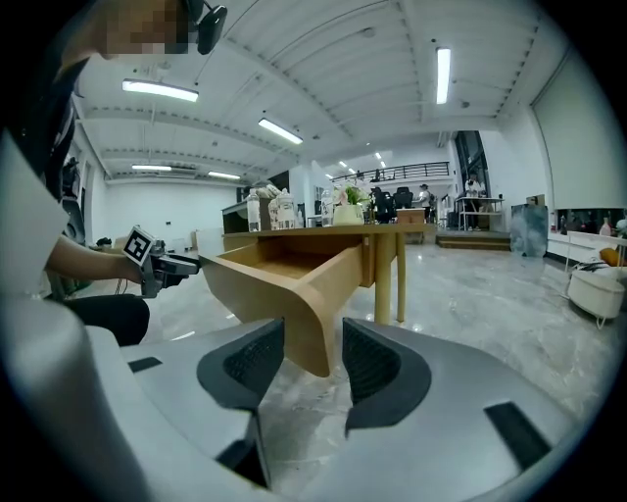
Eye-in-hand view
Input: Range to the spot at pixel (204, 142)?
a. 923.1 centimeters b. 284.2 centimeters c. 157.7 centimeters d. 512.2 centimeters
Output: b
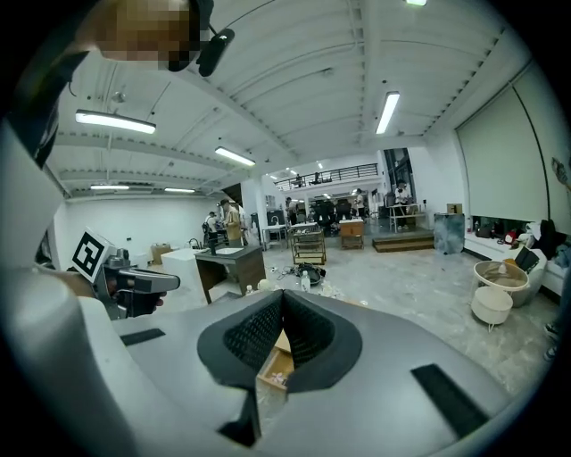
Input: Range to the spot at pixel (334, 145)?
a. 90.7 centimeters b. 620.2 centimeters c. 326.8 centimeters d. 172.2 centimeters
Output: c
